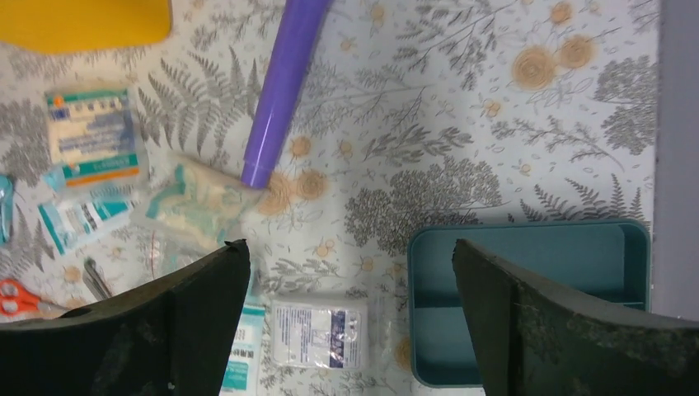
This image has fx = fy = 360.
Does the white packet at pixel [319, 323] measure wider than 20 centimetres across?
No
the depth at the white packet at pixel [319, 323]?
34.6 centimetres from the camera.
